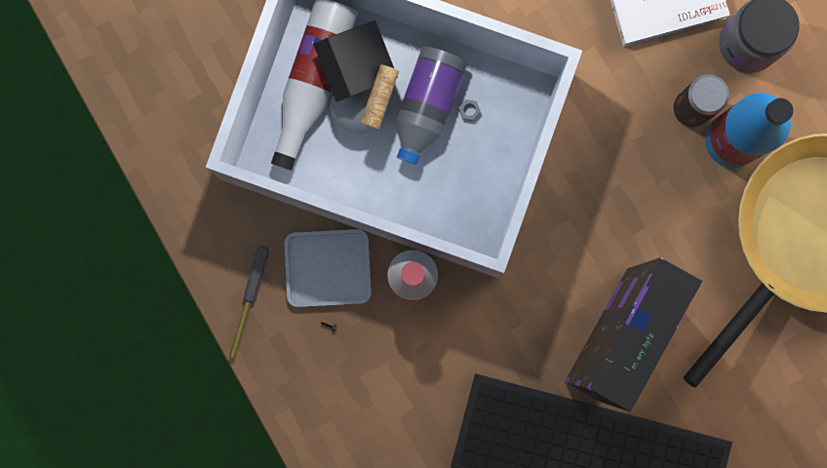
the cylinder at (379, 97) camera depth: 7.2 feet
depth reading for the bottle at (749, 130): 6.9 feet
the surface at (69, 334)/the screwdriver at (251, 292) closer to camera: the screwdriver at (251, 292)
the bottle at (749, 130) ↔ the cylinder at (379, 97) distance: 1.6 feet
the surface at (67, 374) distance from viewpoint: 10.1 feet
